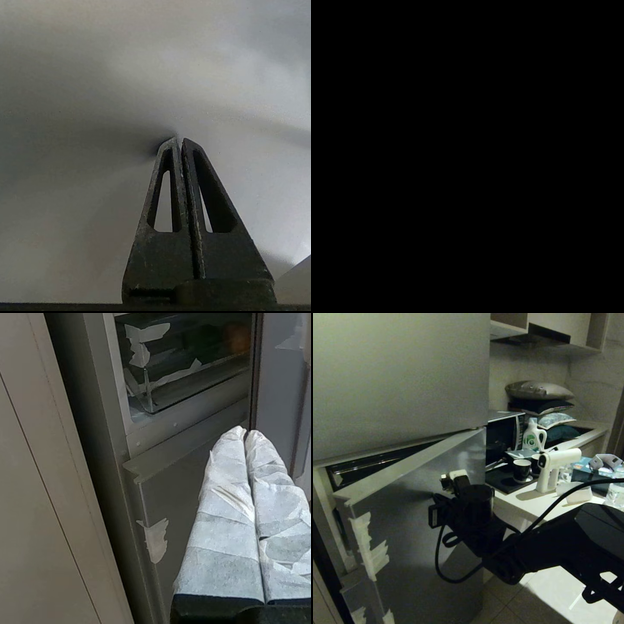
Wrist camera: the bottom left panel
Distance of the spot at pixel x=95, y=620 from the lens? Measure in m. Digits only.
0.783
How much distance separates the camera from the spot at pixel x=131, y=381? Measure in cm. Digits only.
53.9
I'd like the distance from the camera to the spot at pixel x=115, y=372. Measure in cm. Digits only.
50.3
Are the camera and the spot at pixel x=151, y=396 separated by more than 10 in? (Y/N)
Y
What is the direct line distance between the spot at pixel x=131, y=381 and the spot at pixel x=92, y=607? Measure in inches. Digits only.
19.2
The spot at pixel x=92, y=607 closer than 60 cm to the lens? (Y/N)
N
